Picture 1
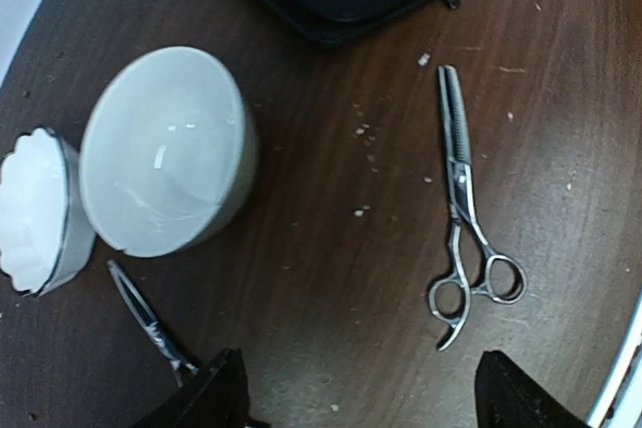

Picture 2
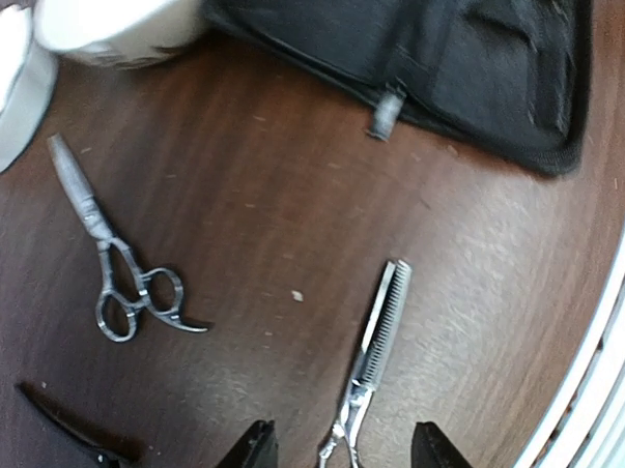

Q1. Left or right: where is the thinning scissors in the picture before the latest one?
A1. Right.

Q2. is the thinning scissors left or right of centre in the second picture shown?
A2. Left.

